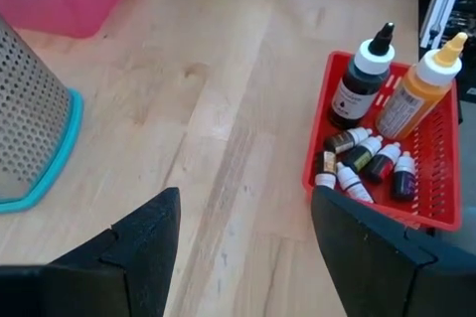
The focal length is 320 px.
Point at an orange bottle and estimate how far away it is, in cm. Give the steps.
Pixel: (419, 88)
Edges: (380, 132), (464, 41)
Size in pixels = √((464 - 380)² + (132 - 41)²) = 124 px
Actual size ≈ 10.7 cm
Depth = focal length × actual size / size in pixels = 320 × 10.7 / 124 = 27.6 cm
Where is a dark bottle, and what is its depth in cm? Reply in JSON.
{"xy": [359, 80], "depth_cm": 26.8}
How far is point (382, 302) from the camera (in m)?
0.069
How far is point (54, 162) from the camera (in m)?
0.317
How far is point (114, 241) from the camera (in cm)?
6.8
